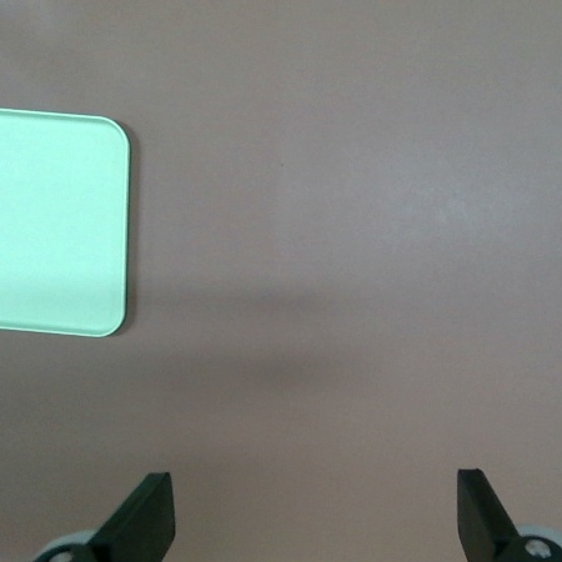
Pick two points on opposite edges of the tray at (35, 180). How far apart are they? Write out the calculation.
Physical size ≈ 26.7 cm
Edge pixels: (32, 330), (37, 113)
Size in the image = √((37 − 32)² + (330 − 113)²) = 217 px
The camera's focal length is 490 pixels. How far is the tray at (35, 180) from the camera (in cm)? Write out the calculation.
Depth = focal length × physical size / size in the image = 490 × 26.7 / 217 = 60.3 cm
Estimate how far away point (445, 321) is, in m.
0.596
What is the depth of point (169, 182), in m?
0.582
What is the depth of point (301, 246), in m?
0.588
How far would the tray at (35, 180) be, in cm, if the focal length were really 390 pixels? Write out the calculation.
Depth = focal length × physical size / size in the image = 390 × 26.7 / 217 = 48.0 cm
